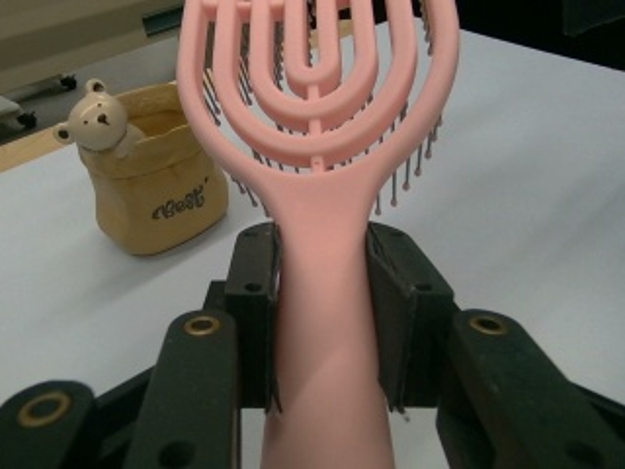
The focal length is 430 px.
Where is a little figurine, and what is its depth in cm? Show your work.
Position in the image: (98, 127)
Edge pixels: (88, 149), (120, 102)
Size in pixels = sqrt((120 - 88)**2 + (149 - 102)**2) = 57 px
Physical size ~ 2.7 cm
Distance = focal length * physical size / size in pixels = 430 * 2.7 / 57 = 20.4 cm
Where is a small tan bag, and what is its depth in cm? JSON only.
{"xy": [159, 180], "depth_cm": 23.3}
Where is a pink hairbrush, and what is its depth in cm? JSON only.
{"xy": [323, 122], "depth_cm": 9.8}
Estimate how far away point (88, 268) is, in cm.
26.5
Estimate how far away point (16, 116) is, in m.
1.656
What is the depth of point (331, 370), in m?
0.078
